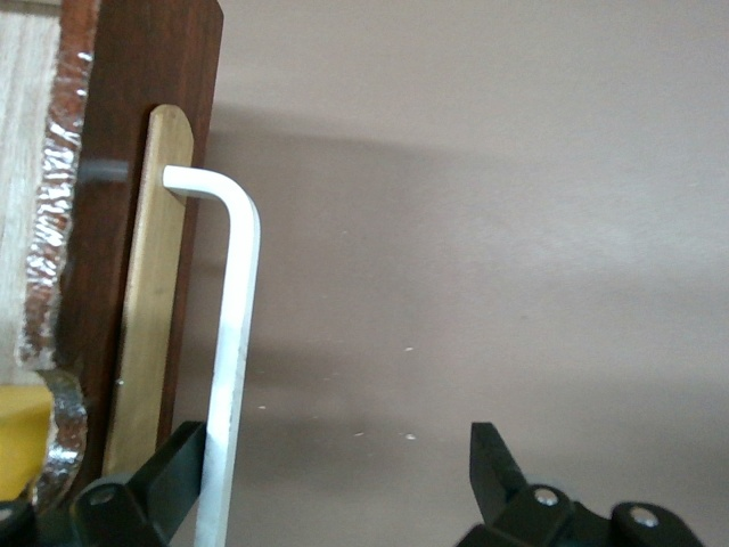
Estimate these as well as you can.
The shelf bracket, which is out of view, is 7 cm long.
Q: Does pointing the jaws straight at the white handle at (234, 342) require an upward or a downward shift in the gripper camera image?
A: Up
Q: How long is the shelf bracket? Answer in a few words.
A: 7 cm
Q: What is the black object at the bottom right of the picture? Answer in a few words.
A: A gripper finger
Q: Does the white handle at (234, 342) appear on the left or right relative to the tool tip?
A: Left
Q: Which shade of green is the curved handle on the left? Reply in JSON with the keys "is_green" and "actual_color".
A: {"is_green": false, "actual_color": "white"}
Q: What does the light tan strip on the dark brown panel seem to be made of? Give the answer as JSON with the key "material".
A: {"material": "wood"}
